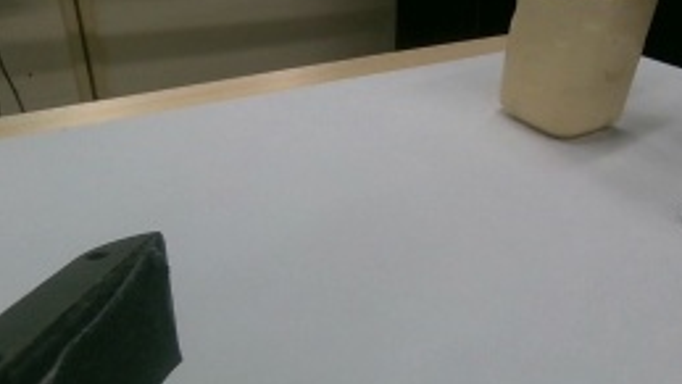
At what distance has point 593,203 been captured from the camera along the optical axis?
0.348m

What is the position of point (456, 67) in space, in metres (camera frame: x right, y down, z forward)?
(0.117, -0.125, 0.570)

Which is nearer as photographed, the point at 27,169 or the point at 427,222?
the point at 427,222

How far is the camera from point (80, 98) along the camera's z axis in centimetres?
146.1

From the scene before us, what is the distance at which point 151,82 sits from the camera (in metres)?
1.559

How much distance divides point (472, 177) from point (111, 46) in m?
1.316

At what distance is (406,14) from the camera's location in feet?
4.923

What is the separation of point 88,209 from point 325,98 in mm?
219

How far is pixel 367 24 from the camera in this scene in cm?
188.1

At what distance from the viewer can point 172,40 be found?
154.5cm

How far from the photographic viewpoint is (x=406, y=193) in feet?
1.145

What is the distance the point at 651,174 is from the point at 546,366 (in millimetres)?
221

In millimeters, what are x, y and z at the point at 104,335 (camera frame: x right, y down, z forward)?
(-30, 18, 73)

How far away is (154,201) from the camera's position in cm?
33.0

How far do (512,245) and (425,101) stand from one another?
0.210 m

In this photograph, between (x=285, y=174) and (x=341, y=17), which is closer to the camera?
(x=285, y=174)

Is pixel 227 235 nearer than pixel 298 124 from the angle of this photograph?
Yes

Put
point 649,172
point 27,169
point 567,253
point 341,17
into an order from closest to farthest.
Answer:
1. point 567,253
2. point 27,169
3. point 649,172
4. point 341,17

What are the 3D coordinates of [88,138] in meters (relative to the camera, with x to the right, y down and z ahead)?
(-0.168, -0.036, 0.397)

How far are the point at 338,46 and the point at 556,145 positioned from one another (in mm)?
1498

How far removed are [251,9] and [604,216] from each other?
1.456 metres

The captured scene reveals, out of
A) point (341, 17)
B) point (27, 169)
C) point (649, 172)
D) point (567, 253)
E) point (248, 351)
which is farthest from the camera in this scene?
point (341, 17)

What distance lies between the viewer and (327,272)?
0.918ft
